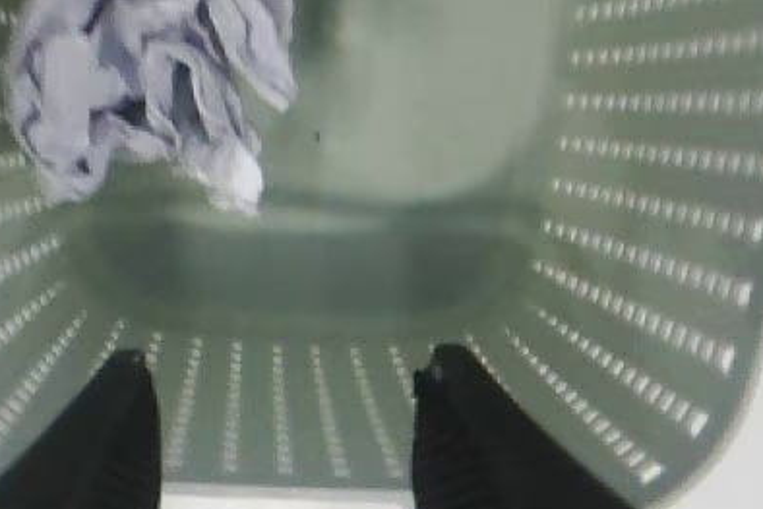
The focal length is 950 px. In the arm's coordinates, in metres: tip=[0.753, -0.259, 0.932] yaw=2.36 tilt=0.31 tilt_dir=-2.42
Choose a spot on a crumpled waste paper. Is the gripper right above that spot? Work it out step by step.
Crumpled waste paper: pixel (155, 37)
Where the gripper would land: (264, 216)
Error right in the image: about -0.025 m
Error up in the image: about 0.046 m
Image right, in the arm's axes = (cos(yaw), sin(yaw)) = (cos(2.36), sin(2.36)) = (-0.710, 0.704)
Image up, in the arm's axes = (-sin(yaw), cos(yaw)) = (-0.704, -0.710)
Move = error right * image right + error up * image up = -0.025 * (-0.710, 0.704) + 0.046 * (-0.704, -0.710) = (-0.015, -0.050) m
Goal = tip + move = (0.753, -0.259) + (-0.015, -0.050) = (0.738, -0.309) m
Distance to move = sqrt((-0.015)^2 + (-0.050)^2) = 0.052 m
Lined up (within 0.02 m)? 0.052 >= 0.02, so no
